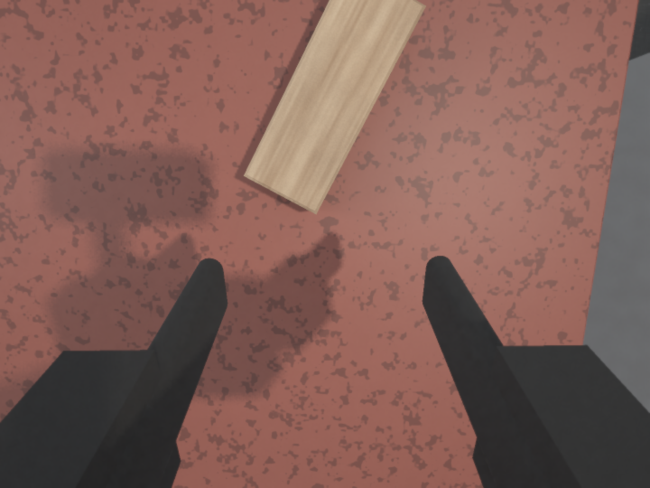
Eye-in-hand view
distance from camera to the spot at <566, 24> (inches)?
Around 8.3 in
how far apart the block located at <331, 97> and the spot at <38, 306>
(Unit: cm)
Around 21.2 cm
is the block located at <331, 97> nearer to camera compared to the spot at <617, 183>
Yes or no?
Yes
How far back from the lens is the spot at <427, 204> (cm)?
Around 22.8 cm
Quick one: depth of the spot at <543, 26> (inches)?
Around 8.3 in
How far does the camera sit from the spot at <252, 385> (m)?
Around 0.248 m
